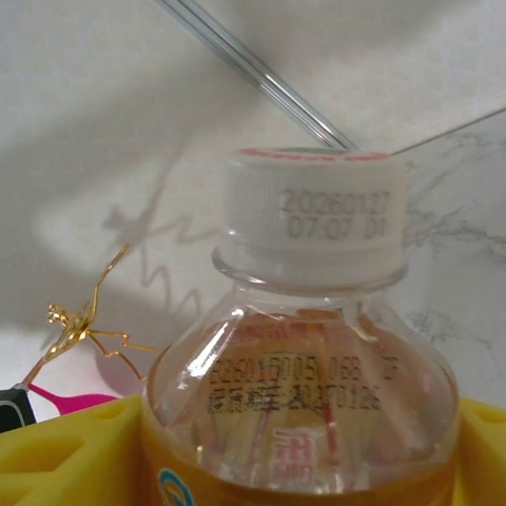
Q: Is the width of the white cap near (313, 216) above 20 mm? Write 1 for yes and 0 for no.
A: 1
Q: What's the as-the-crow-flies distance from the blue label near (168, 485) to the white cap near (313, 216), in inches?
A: roughly 2.0 in
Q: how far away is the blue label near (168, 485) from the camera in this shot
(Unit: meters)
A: roughly 0.067 m
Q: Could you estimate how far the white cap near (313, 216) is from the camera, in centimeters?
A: roughly 7.3 cm
